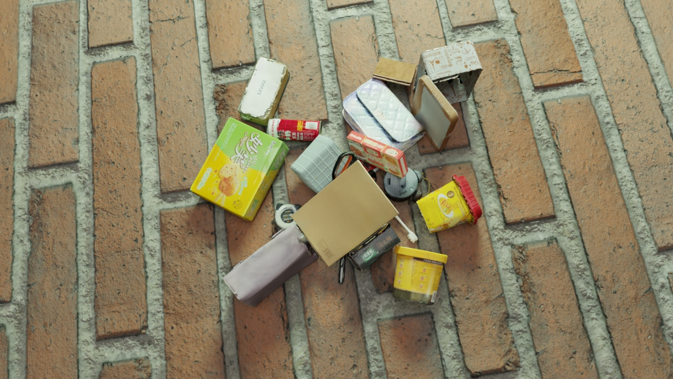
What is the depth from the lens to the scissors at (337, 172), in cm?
115.6
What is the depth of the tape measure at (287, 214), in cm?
117.4
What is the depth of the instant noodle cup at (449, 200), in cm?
112.7
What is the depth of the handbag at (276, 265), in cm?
109.1
